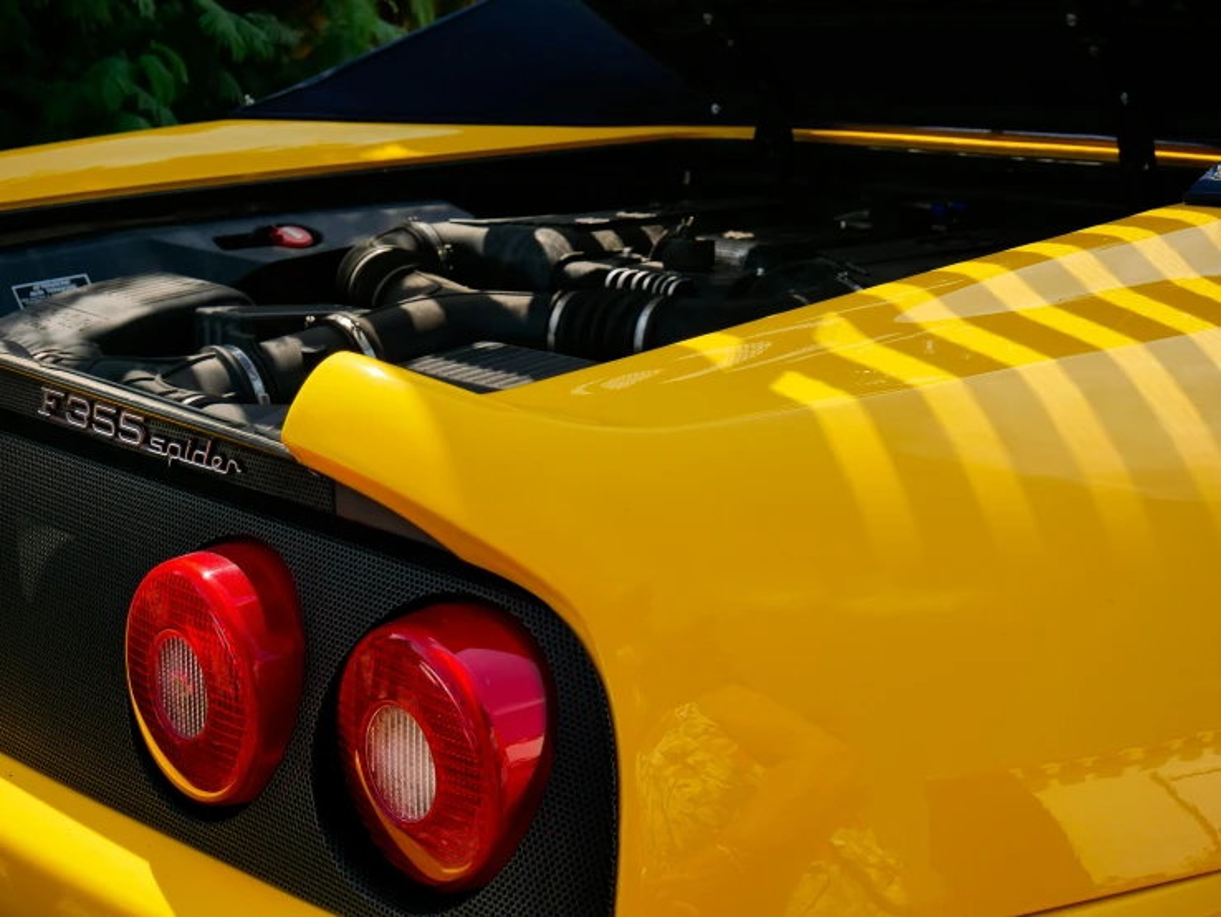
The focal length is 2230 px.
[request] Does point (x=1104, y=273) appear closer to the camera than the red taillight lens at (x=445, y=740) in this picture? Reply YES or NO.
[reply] NO
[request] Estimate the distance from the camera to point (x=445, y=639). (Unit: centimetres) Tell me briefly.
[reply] 116 cm.
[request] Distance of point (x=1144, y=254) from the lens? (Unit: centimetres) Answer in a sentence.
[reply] It's about 146 cm away.
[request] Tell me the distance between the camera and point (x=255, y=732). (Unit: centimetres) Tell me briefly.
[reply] 124 cm or so.
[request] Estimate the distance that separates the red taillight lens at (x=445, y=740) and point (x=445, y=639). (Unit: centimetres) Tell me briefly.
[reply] 5 cm
